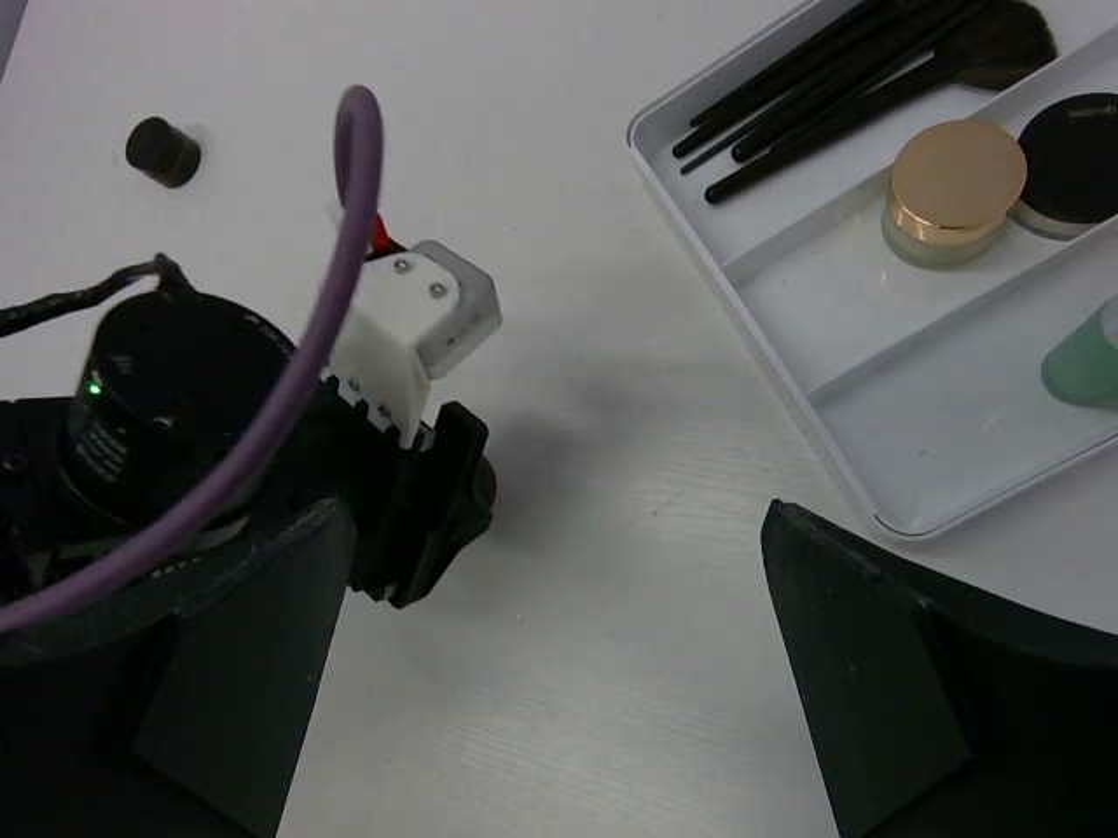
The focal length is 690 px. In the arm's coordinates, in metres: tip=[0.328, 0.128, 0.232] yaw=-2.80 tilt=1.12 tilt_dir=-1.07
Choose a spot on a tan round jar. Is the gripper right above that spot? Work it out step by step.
Tan round jar: pixel (954, 189)
Going straight down, the gripper lands at: (698, 553)
Gap right in the picture ≈ 0.131 m
Gap up in the picture ≈ 0.159 m
Picture right, in the arm's axes = (cos(yaw), sin(yaw)) = (cos(-2.80), sin(-2.80)) = (-0.942, -0.335)
Picture up, in the arm's axes = (-sin(yaw), cos(yaw)) = (0.335, -0.942)
Move = gap right · picture right + gap up · picture up = 0.131 · (-0.942, -0.335) + 0.159 · (0.335, -0.942) = (-0.070, -0.194) m
New position = tip + move = (0.328, 0.128) + (-0.070, -0.194) = (0.258, -0.066) m
Length of the move = √((-0.070)² + (-0.194)²) = 0.206 m
Lined up (within 0.02 m)? 0.206 ≥ 0.02, so no
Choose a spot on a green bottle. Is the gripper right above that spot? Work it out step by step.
Green bottle: pixel (1087, 358)
Going straight down, the gripper lands at: (698, 553)
Gap right in the picture ≈ 0.167 m
Gap up in the picture ≈ 0.073 m
Picture right, in the arm's axes = (cos(yaw), sin(yaw)) = (cos(-2.80), sin(-2.80)) = (-0.942, -0.335)
Picture up, in the arm's axes = (-sin(yaw), cos(yaw)) = (0.335, -0.942)
Move = gap right · picture right + gap up · picture up = 0.167 · (-0.942, -0.335) + 0.073 · (0.335, -0.942) = (-0.133, -0.125) m
New position = tip + move = (0.328, 0.128) + (-0.133, -0.125) = (0.195, 0.003) m
Length of the move = √((-0.133)² + (-0.125)²) = 0.183 m
Lined up (within 0.02 m)? 0.183 ≥ 0.02, so no
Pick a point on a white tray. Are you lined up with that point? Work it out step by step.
White tray: pixel (909, 376)
Going straight down, the gripper lands at: (698, 553)
Gap right in the picture ≈ 0.109 m
Gap up in the picture ≈ 0.085 m
Picture right, in the arm's axes = (cos(yaw), sin(yaw)) = (cos(-2.80), sin(-2.80)) = (-0.942, -0.335)
Picture up, in the arm's axes = (-sin(yaw), cos(yaw)) = (0.335, -0.942)
Move = gap right · picture right + gap up · picture up = 0.109 · (-0.942, -0.335) + 0.085 · (0.335, -0.942) = (-0.074, -0.117) m
New position = tip + move = (0.328, 0.128) + (-0.074, -0.117) = (0.254, 0.011) m
Length of the move = √((-0.074)² + (-0.117)²) = 0.138 m
Lined up (within 0.02 m)? 0.138 ≥ 0.02, so no
